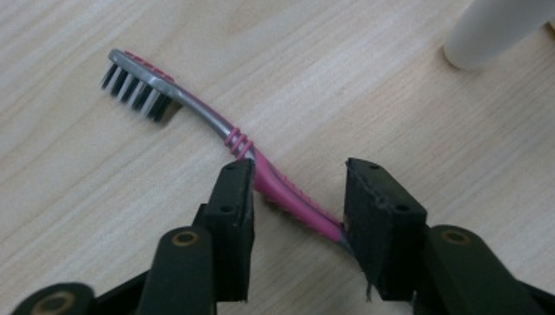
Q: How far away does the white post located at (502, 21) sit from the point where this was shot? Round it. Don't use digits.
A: nine centimetres
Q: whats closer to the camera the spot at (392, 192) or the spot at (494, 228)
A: the spot at (392, 192)
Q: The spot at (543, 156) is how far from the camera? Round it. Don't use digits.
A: twelve centimetres
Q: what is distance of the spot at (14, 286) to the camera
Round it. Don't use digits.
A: twelve centimetres
